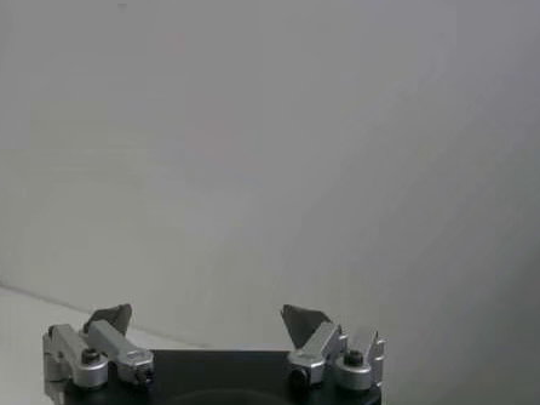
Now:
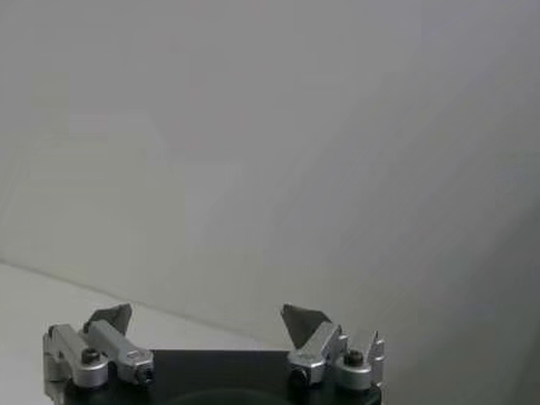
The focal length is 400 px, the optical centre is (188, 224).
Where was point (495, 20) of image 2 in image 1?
[510, 44]
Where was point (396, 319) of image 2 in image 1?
[420, 347]
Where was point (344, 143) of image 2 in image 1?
[359, 170]
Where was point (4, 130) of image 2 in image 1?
[24, 164]
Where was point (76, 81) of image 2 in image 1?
[93, 116]
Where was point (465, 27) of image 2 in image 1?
[479, 52]
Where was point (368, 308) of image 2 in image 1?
[390, 336]
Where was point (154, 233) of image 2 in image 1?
[171, 262]
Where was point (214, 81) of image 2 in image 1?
[228, 113]
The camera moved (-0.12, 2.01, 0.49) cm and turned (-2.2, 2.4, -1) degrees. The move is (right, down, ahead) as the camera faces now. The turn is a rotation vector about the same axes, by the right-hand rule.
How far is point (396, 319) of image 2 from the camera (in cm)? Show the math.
Same point in image 1: (420, 347)
Lens distortion: small
With the camera's turn undone = (420, 347) rotated by (2.2, -2.4, 1) degrees = (394, 332)
Shift in y = 332 − 319 = 13 px
Pixels from centre = 332 − 224 = 108 px
Depth = (focal length × move down − pixels from centre × move ahead) ÷ shift = (400 × 2.01 − 108 × 0.49) ÷ 13 = (804 − 52.92) ÷ 13 = 751.08 ÷ 13 = 57.8 cm
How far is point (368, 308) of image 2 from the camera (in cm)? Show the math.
Same point in image 1: (390, 336)
Lens distortion: small
With the camera's turn undone = (390, 336) rotated by (2.2, -2.4, 1) degrees = (366, 321)
Shift in y = 321 − 308 = 13 px
Pixels from centre = 321 − 224 = 97 px
Depth = (focal length × move down − pixels from centre × move ahead) ÷ shift = (400 × 2.01 − 97 × 0.49) ÷ 13 = (804 − 47.53) ÷ 13 = 756.47 ÷ 13 = 58.2 cm
